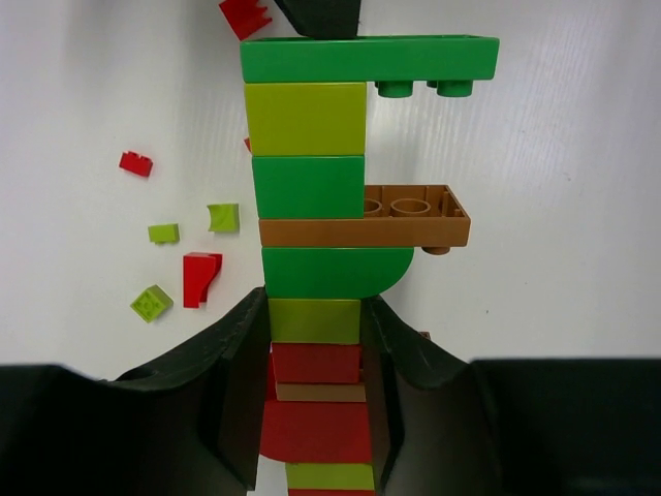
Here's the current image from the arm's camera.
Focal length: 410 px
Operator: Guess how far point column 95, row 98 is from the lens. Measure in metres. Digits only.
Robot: 0.242
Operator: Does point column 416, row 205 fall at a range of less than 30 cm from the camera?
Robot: yes
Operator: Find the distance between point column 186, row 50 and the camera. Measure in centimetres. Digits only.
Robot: 23.7
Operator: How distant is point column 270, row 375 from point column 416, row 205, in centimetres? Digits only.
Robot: 8.2
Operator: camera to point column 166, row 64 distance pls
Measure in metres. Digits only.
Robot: 0.238
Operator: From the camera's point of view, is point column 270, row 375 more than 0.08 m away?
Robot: yes
